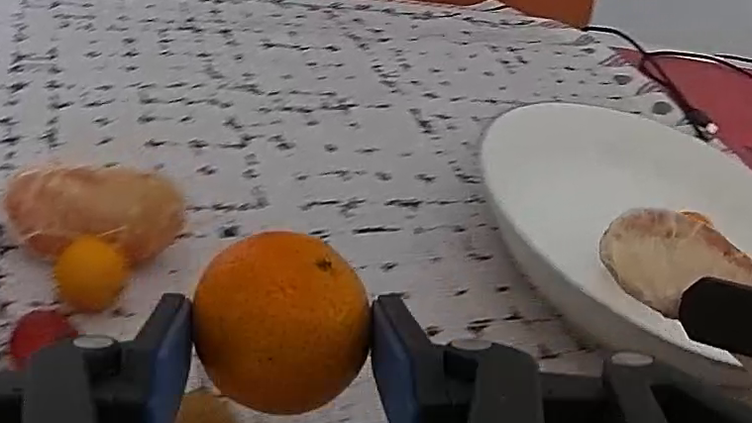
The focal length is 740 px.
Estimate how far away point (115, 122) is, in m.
0.348
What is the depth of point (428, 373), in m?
0.107
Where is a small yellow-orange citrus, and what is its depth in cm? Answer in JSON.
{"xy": [90, 273], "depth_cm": 23.8}
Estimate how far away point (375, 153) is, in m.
0.370
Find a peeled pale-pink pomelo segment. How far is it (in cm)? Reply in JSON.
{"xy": [665, 254], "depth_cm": 19.4}
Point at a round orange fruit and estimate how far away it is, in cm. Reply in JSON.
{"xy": [280, 323], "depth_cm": 13.6}
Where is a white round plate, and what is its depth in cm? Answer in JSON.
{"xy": [571, 169], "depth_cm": 36.4}
